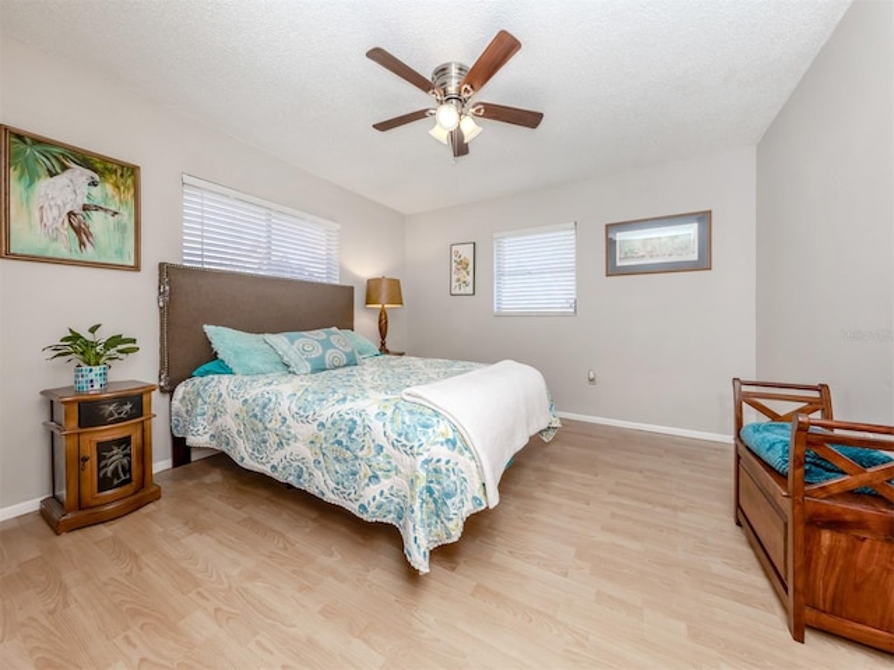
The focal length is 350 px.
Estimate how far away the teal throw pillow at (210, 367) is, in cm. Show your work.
Edges: (191, 376), (233, 371)
True span ≈ 30.2 cm
Apparent span = √((233 - 191)² + (376 - 371)²) = 42 px
Distance from the camera = focal length × true span / apparent span = 350 × 30.2 / 42 = 251.7 cm
